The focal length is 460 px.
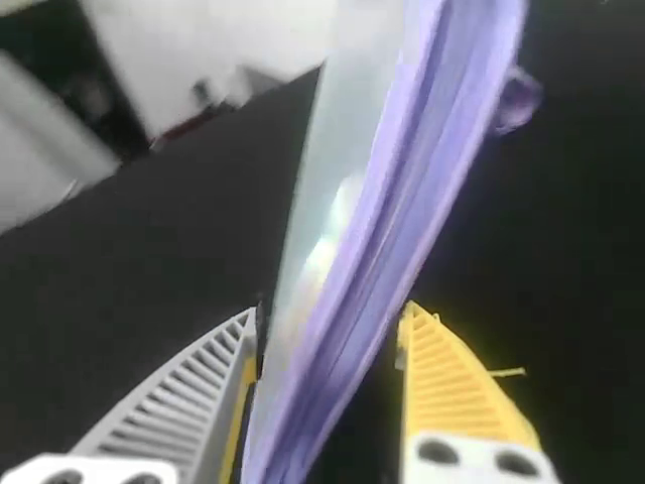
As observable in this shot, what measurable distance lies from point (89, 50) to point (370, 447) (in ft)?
5.018

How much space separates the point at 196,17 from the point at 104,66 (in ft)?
1.086

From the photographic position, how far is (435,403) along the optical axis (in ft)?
0.300

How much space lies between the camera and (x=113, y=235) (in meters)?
0.392

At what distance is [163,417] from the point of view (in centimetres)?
8.6

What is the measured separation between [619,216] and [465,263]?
11.1cm

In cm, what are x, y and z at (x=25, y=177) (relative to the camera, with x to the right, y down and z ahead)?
(-35.6, -7.1, 57.6)

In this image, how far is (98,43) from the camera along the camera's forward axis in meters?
1.408

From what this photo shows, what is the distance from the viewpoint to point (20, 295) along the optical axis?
360 millimetres

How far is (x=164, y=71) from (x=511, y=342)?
1.542m

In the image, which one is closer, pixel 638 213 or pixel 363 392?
pixel 363 392

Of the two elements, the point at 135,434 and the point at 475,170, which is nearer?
the point at 135,434

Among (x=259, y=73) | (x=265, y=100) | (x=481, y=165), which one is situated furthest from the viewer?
(x=259, y=73)

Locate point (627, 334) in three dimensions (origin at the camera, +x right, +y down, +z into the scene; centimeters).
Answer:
(17.4, 5.4, 25.1)

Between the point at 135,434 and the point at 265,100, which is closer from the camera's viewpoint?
the point at 135,434

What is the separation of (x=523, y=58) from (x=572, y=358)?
349 millimetres

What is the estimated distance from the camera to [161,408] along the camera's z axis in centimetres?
8.9

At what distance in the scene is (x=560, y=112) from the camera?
405 mm

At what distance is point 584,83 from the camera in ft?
1.409

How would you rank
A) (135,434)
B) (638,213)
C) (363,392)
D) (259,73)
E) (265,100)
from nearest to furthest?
(135,434) < (363,392) < (638,213) < (265,100) < (259,73)

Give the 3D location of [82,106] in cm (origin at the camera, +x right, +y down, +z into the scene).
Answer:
(-74.8, -42.2, 151.0)

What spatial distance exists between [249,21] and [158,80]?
0.481 m

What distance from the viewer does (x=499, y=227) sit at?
32.4cm
